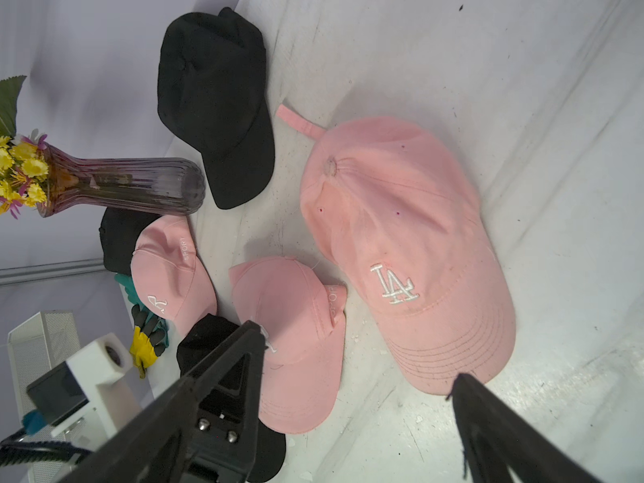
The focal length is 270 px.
<question>The spot at [96, 245] and the LA cap at [399, 234]: which one is nearer to the camera?
[A] the spot at [96, 245]
[B] the LA cap at [399, 234]</question>
<answer>B</answer>
<question>Based on this photo, what's the distance between the spot at [247, 209] and the LA cap at [399, 234]?
[A] 6 inches
[B] 25 inches
[C] 52 inches
[D] 12 inches</question>
<answer>D</answer>
<question>For the log: distance between the spot at [606, 265] and the spot at [374, 293]?
[A] 7 inches
[B] 4 inches</question>
<answer>A</answer>
<question>Estimate how far from the lens the spot at [374, 293] is.
[A] 10 inches
[B] 7 inches</question>
<answer>A</answer>
<question>How far from the camera would you say the spot at [95, 422] is?
[A] 4 inches
[B] 7 inches
[C] 28 inches
[D] 14 inches</question>
<answer>B</answer>
<question>Say how much deeper the spot at [344, 382] sits than the spot at [606, 265].
[A] 3 inches
[B] 2 inches
[C] 12 inches
[D] 6 inches</question>
<answer>D</answer>
<question>the depth at the spot at [247, 209]?
[A] 18 inches
[B] 31 inches</question>
<answer>A</answer>
